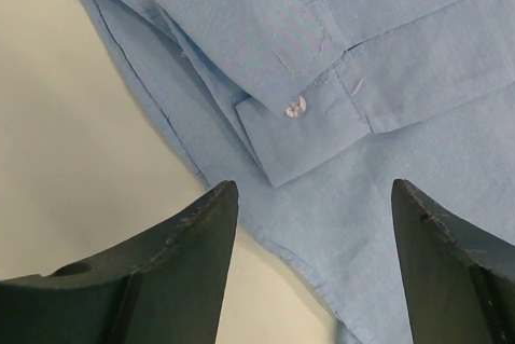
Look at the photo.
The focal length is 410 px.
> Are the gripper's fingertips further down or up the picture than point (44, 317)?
Up.
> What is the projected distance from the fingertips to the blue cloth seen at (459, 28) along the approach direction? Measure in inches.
3.7 inches.
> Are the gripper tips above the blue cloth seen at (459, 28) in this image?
No.
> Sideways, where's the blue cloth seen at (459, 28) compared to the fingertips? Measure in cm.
7.7 centimetres right.
